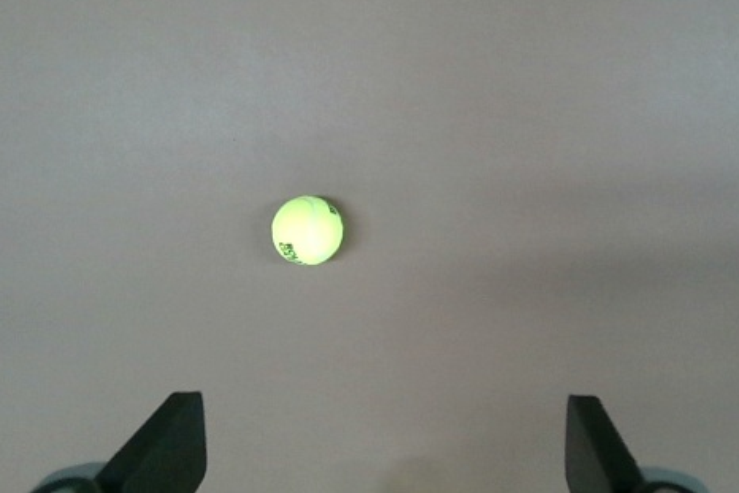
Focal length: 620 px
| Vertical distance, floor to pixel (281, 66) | 0cm |
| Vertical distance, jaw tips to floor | 48cm |
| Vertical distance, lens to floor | 64cm |
